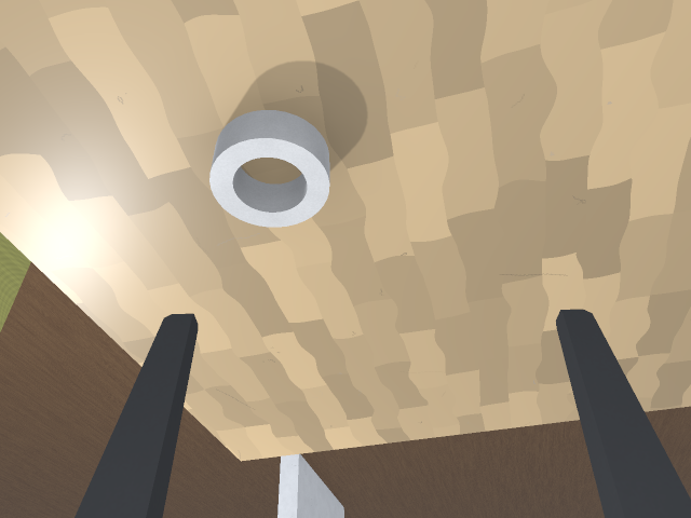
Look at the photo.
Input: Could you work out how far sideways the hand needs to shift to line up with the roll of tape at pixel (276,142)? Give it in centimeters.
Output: Left: 3.6 cm
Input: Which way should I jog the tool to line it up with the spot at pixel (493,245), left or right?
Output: Right
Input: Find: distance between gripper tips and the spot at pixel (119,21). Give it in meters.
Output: ~0.153 m
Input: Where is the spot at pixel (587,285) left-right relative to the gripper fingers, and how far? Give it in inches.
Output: Right: 5.3 in
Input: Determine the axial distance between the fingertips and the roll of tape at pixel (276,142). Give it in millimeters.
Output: ~105 mm
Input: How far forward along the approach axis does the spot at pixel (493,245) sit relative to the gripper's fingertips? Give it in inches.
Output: ~5.0 in
